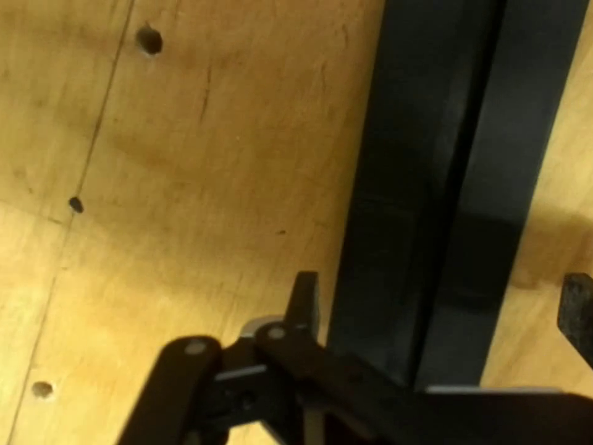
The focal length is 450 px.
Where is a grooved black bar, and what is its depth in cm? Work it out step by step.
Pixel: (542, 23)
Edges: (464, 182), (530, 201)
Span in the image = sqrt((530 - 464)^2 + (201 - 182)^2) = 69 px
Actual span: about 2.5 cm
Depth = focal length * actual span / span in the image = 450 * 2.5 / 69 = 16.3 cm
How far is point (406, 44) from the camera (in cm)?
14.9
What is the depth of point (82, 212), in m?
0.18
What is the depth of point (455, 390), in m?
0.10
